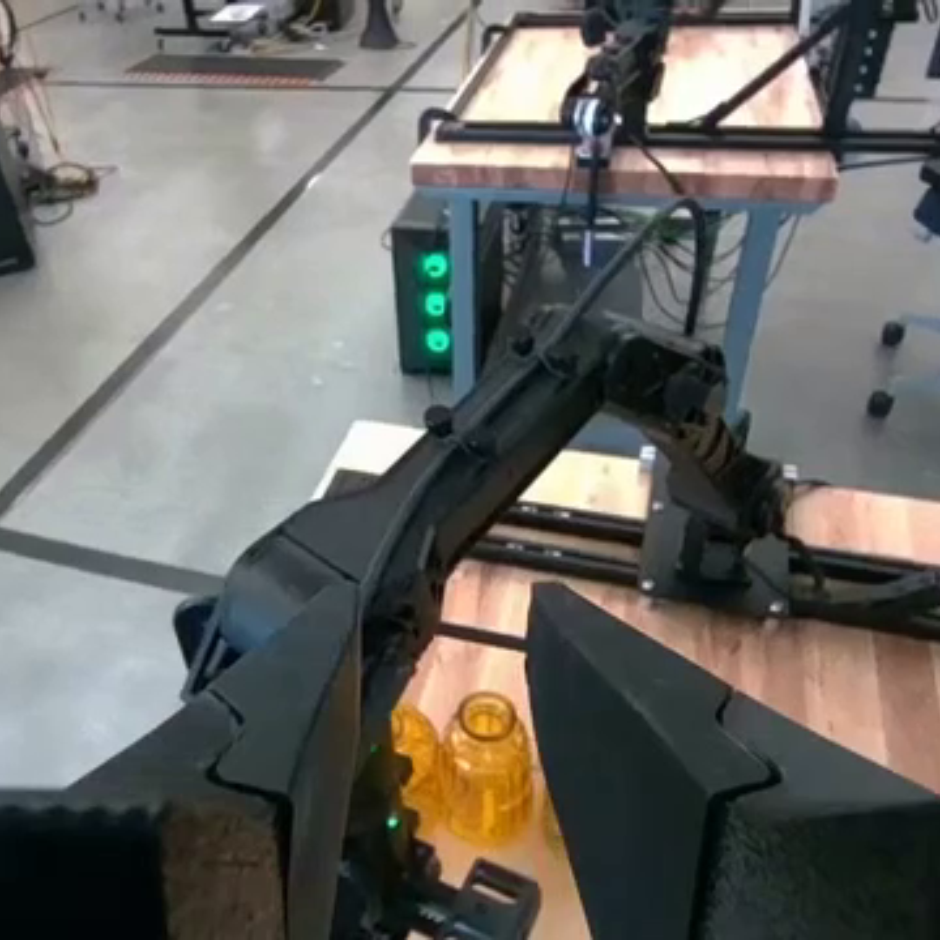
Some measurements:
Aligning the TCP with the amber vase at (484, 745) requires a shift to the right.
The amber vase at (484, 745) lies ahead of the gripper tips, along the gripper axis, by 13 inches.
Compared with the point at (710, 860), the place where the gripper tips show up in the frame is higher.
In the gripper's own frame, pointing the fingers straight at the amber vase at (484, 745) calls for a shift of 2 inches right and 11 inches down.
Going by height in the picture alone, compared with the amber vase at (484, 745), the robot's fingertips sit higher.
